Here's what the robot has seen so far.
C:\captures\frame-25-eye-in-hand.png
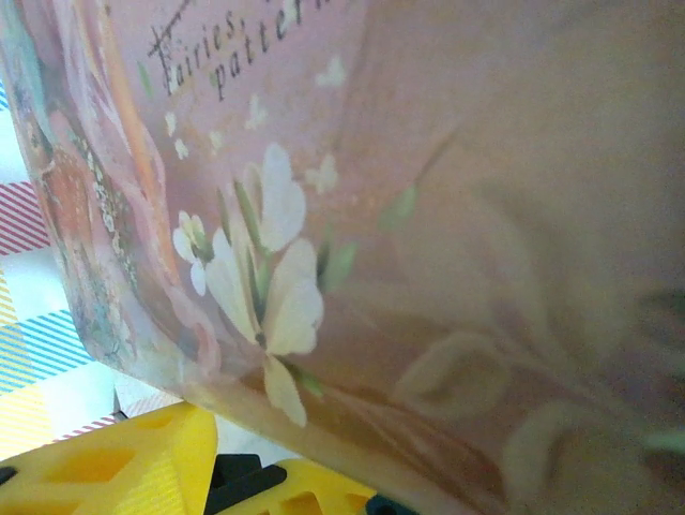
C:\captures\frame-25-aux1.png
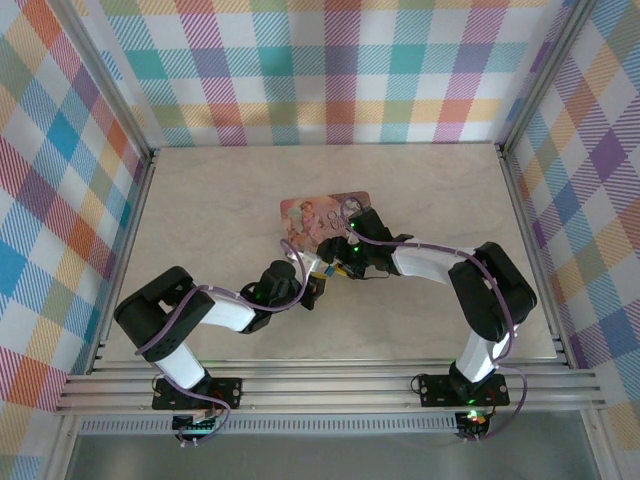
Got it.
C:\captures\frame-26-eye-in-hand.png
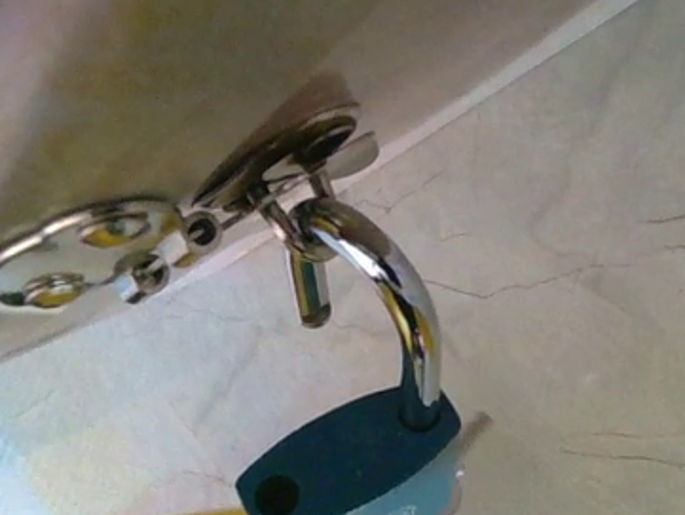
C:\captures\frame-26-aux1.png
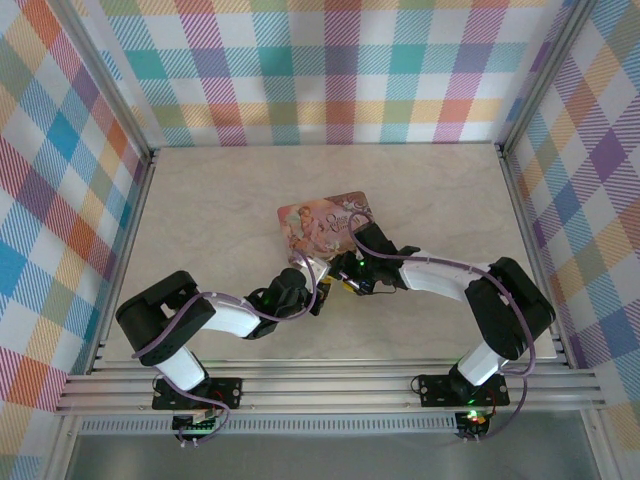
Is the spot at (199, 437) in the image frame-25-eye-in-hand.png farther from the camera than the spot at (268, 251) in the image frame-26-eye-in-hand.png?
nope
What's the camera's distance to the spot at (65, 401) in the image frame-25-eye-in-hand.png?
58 centimetres
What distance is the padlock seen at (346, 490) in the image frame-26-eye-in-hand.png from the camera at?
7 centimetres
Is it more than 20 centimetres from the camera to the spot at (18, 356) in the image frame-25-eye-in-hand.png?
yep
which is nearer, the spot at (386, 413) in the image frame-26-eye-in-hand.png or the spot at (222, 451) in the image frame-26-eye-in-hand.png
the spot at (386, 413) in the image frame-26-eye-in-hand.png
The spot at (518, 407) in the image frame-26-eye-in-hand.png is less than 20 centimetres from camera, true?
yep
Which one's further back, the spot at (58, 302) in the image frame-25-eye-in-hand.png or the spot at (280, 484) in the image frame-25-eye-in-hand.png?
the spot at (58, 302) in the image frame-25-eye-in-hand.png
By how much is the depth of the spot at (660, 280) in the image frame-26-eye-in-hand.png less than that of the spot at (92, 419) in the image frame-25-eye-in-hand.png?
50 centimetres
